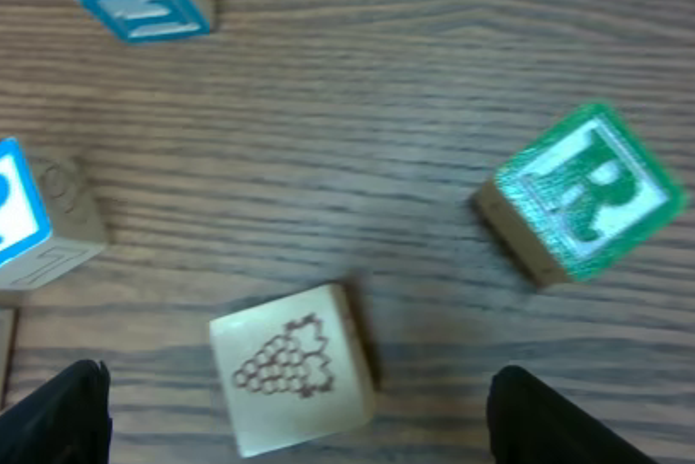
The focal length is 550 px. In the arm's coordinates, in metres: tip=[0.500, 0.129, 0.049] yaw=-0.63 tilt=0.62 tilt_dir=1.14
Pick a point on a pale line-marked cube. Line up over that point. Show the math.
Pale line-marked cube: at (287, 343)
Spot straight below the gripper: (327, 374)
Offset right in the picture ≈ -0.009 m
Offset up in the picture ≈ 0.007 m
Picture right, in the arm's axes = (cos(yaw), sin(yaw)) = (cos(-0.63), sin(-0.63)) = (0.808, -0.589)
Picture up, in the arm's axes = (-sin(yaw), cos(yaw)) = (0.589, 0.808)
Move = offset right × picture right + offset up × picture up = -0.009 × (0.808, -0.589) + 0.007 × (0.589, 0.808) = (-0.003, 0.011) m
Target = tip + move = (0.500, 0.129) + (-0.003, 0.011) = (0.497, 0.140) m
Length of the move = √((-0.003)² + 0.011²) = 0.011 m
Lined up to begin with (within 0.02 m)? 0.011 < 0.02, so yes
